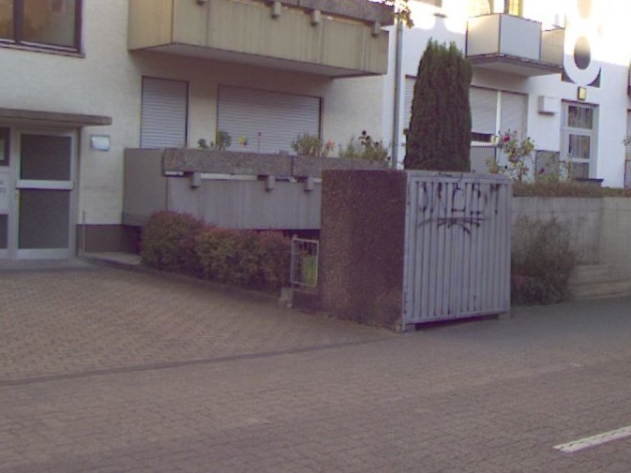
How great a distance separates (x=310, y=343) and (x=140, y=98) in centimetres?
814

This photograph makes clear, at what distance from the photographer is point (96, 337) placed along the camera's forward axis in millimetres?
8210

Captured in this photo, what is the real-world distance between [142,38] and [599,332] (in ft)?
28.8

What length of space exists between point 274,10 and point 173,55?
193cm

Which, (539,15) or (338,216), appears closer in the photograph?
(338,216)

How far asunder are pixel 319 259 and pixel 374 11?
24.3ft

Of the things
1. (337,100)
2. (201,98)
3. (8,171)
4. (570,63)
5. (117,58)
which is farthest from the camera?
(570,63)

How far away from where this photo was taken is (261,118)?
17.1 m

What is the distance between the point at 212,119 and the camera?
53.4ft

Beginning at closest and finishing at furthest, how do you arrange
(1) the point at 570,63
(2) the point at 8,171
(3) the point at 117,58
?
(2) the point at 8,171
(3) the point at 117,58
(1) the point at 570,63

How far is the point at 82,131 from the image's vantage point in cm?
1475

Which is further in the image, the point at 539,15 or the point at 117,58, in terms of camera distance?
the point at 539,15

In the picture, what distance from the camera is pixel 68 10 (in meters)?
15.1

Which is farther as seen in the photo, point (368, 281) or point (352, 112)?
point (352, 112)

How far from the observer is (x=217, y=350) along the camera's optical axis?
25.9 ft

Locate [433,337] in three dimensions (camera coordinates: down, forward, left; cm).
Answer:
(91, 880, -112)

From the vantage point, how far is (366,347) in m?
8.17

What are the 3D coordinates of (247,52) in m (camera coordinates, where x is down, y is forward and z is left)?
(-3.02, 15.87, 1.16)

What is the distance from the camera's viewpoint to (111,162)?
49.5 ft

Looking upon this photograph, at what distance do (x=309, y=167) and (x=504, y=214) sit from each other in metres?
5.94

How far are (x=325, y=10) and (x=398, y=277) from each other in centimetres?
800

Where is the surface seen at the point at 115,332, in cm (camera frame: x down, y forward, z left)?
(83, 854, 181)

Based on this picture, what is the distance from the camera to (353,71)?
57.6 ft
